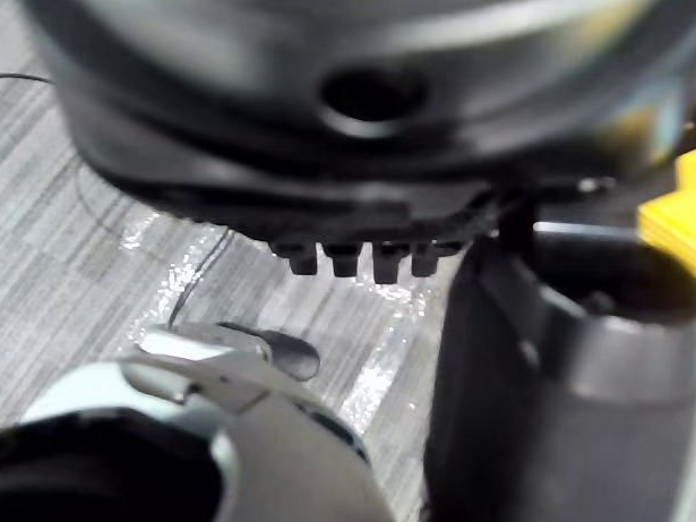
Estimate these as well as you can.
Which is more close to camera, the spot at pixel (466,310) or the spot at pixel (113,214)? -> the spot at pixel (466,310)
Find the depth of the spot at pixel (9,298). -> 59.7 centimetres
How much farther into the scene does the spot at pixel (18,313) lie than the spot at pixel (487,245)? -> 53.7 centimetres
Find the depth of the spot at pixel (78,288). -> 60.0 centimetres
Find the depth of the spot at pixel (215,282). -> 60.4 centimetres
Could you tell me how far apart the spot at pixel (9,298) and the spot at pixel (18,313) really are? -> 3.0 centimetres
